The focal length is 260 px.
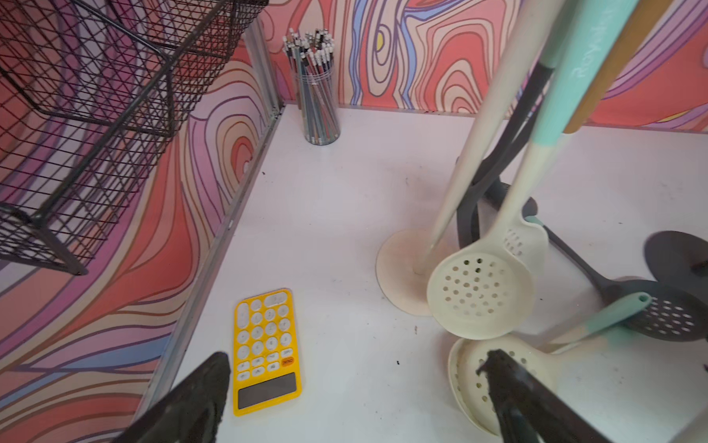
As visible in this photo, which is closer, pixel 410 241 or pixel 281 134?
pixel 410 241

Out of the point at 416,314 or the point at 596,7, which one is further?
the point at 416,314

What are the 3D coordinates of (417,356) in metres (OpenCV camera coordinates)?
(0.089, 0.174, 0.367)

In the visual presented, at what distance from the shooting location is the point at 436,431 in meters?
0.325

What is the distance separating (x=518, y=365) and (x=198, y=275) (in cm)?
51.4

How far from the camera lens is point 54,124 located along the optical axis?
24.5 cm

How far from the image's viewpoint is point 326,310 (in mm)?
401

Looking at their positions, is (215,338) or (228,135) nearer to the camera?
(215,338)

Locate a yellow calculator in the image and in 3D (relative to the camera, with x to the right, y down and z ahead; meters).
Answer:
[266, 350], at (-0.119, 0.165, 0.365)

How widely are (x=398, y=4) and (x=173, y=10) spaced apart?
38.3 centimetres

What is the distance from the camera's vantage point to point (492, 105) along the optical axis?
0.192 m

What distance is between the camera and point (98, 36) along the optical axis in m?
0.276

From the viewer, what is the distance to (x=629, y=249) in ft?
1.454

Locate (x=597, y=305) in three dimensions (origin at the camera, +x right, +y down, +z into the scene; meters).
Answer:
(0.370, 0.119, 0.398)

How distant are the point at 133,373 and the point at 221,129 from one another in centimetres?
38.6

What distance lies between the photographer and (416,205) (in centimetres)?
49.7

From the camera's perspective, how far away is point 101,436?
327 mm

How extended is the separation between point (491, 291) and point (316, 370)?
0.245m
